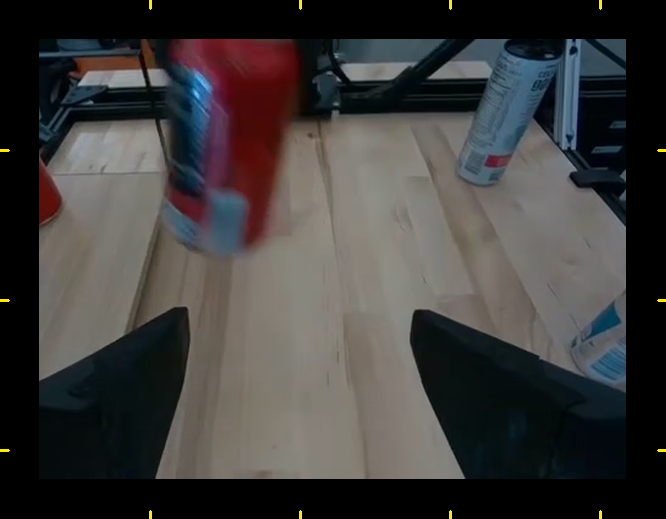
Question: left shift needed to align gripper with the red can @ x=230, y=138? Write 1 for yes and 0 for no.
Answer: 1

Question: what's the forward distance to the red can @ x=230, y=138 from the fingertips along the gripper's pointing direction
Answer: Approx. 9.3 cm

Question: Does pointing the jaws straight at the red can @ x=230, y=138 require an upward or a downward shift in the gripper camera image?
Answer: Up

